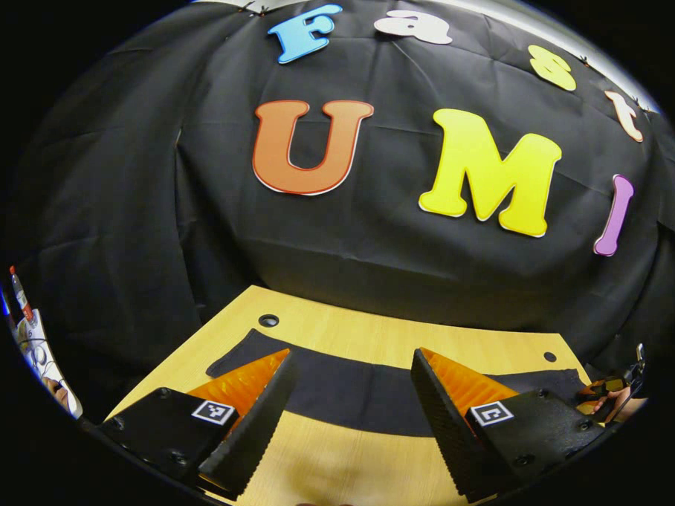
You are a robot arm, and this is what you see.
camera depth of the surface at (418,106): 0.44 m.
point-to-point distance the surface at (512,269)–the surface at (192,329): 1.09 m.
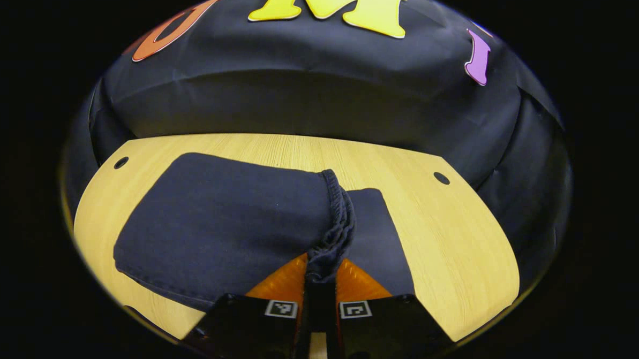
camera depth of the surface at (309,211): 0.18 m.
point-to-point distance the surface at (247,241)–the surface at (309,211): 0.07 m.
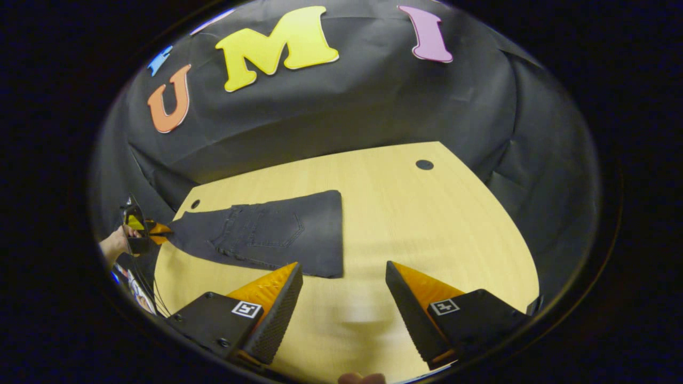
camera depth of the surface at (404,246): 0.30 m.
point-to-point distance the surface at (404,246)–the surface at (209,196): 0.73 m.
